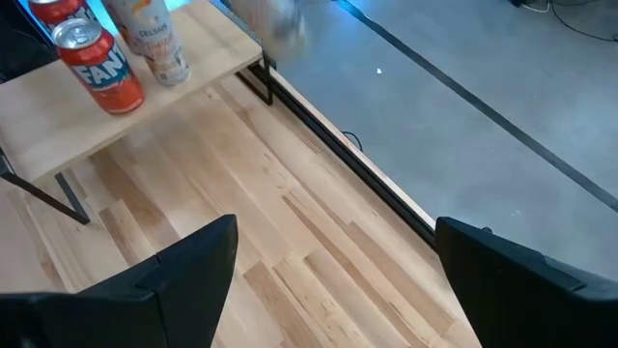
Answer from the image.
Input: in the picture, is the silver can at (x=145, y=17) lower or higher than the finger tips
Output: In the picture, the silver can at (x=145, y=17) appears higher than the finger tips.
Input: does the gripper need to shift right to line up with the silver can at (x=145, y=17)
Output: no
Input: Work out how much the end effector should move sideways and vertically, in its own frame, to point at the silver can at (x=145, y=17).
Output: Move 22.6 cm to the left and 10.3 cm up.
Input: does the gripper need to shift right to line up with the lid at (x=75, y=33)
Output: no
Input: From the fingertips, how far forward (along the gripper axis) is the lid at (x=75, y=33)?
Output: 31.2 cm from the fingertips.
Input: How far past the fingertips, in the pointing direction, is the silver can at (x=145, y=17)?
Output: About 34.1 cm.
